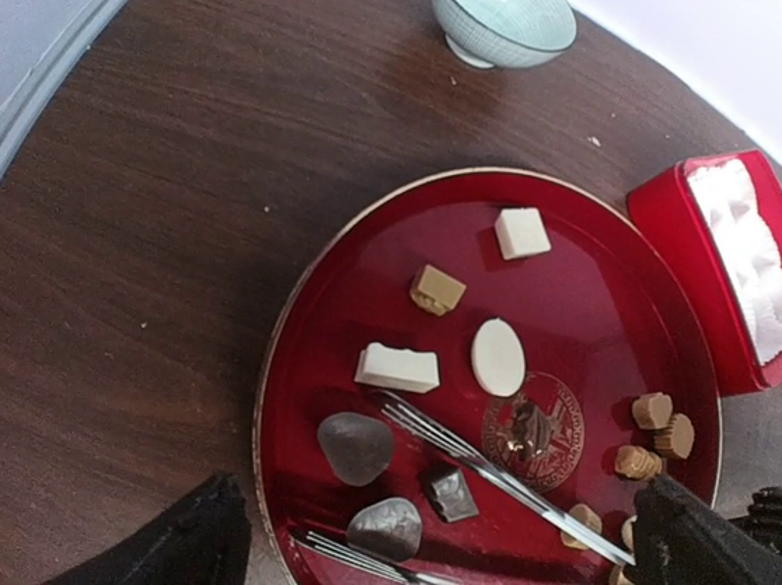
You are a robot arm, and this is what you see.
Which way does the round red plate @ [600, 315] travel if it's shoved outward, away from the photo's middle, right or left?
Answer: right
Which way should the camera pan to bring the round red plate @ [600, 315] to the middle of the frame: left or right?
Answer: right
